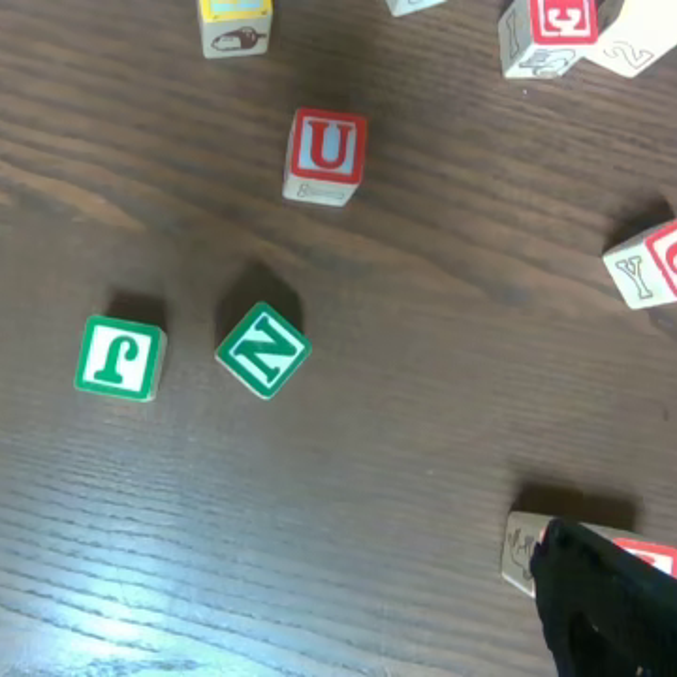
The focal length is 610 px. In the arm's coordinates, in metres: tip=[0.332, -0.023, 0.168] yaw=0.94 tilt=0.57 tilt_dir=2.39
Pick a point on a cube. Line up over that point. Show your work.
Cube: pixel (125, 345)
Spot straight below the gripper: (220, 457)
Offset right in the picture: about -0.039 m
Offset up in the picture: about 0.047 m
Picture right, in the arm's axes = (cos(yaw), sin(yaw)) = (cos(0.94), sin(0.94)) = (0.590, 0.808)
Picture up, in the arm's axes = (-sin(yaw), cos(yaw)) = (-0.808, 0.590)
Move = offset right * picture right + offset up * picture up = -0.039 * (0.590, 0.808) + 0.047 * (-0.808, 0.590) = (-0.061, -0.004) m
New position = tip + move = (0.332, -0.023) + (-0.061, -0.004) = (0.271, -0.027) m
Length of the move = sqrt((-0.061)^2 + (-0.004)^2) = 0.061 m
Lined up already (within 0.02 m)? 0.061 >= 0.02, so no
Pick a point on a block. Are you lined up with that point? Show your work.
Block: pixel (330, 134)
Spot straight below the gripper: (220, 457)
Offset right in the picture: about 0.041 m
Offset up in the picture: about 0.137 m
Picture right, in the arm's axes = (cos(yaw), sin(yaw)) = (cos(0.94), sin(0.94)) = (0.590, 0.808)
Picture up, in the arm's axes = (-sin(yaw), cos(yaw)) = (-0.808, 0.590)
Move = offset right * picture right + offset up * picture up = 0.041 * (0.590, 0.808) + 0.137 * (-0.808, 0.590) = (-0.087, 0.114) m
New position = tip + move = (0.332, -0.023) + (-0.087, 0.114) = (0.245, 0.091) m
Length of the move = sqrt((-0.087)^2 + 0.114^2) = 0.143 m
Lined up (within 0.02 m)? 0.143 >= 0.02, so no
